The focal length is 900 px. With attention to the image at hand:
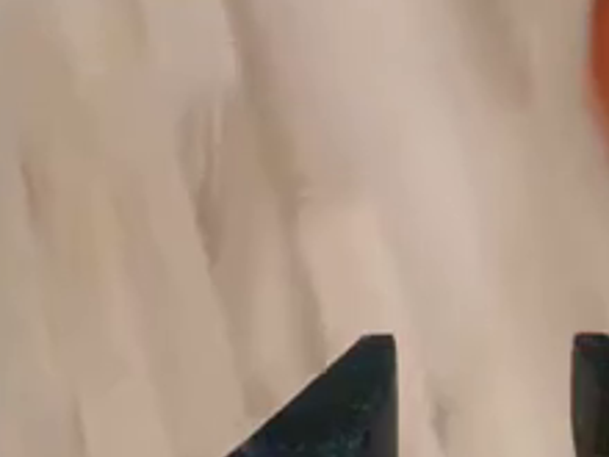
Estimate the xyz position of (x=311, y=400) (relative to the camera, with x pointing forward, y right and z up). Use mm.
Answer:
(88, 1, -17)

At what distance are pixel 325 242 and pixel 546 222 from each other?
0.11 meters

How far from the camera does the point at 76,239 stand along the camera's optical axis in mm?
503

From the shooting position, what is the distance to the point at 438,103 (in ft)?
1.48

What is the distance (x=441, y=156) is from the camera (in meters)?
0.45

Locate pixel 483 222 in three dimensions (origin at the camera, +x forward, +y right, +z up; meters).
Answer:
(0.438, 0.089, 0.003)

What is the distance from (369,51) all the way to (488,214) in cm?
10.6

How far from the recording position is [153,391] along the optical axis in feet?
1.57

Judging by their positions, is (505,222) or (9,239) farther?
(9,239)

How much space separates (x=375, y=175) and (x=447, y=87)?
5.8 cm

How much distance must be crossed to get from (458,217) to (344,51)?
0.11m

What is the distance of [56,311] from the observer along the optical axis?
0.50 m

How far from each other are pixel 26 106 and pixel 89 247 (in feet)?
0.29

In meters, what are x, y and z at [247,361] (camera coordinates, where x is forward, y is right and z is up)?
(0.467, -0.027, -0.067)

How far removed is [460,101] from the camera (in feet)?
1.47

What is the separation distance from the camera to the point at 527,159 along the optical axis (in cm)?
43.5

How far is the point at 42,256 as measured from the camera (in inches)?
19.99

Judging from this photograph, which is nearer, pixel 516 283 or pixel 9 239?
pixel 516 283

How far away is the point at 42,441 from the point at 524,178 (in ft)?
0.94

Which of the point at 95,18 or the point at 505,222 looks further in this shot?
the point at 95,18

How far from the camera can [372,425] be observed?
0.274 feet
